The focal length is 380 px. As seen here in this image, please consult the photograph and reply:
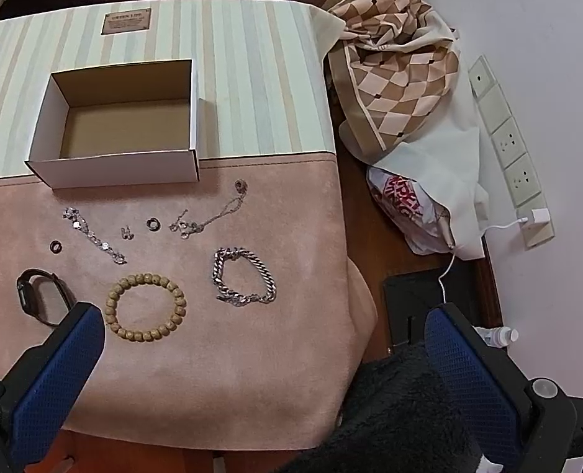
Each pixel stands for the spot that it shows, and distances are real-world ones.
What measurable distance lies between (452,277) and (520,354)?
0.843 ft

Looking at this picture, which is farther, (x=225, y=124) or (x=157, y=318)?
(x=225, y=124)

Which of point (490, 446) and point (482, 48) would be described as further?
point (482, 48)

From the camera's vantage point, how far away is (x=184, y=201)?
0.401 m

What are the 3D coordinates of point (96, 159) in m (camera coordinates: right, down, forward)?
(-0.188, -0.071, 0.332)

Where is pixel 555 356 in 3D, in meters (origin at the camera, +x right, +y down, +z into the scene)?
(0.537, 0.258, 0.619)

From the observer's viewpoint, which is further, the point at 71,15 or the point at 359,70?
the point at 359,70

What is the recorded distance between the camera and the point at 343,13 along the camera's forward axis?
0.773 metres

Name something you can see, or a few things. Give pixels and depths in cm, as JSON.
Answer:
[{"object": "checked cloth", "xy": [398, 85], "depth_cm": 80.7}]

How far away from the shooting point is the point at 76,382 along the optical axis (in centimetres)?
8.6

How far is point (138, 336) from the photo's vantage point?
34.8 cm

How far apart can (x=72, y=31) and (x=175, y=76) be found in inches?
9.43

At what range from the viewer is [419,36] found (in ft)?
2.697

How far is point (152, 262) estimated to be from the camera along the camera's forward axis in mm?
375

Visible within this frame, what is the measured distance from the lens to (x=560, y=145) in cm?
57.7

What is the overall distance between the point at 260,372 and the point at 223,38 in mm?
432

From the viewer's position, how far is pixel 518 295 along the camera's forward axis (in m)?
0.739

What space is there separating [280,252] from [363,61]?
0.672 meters
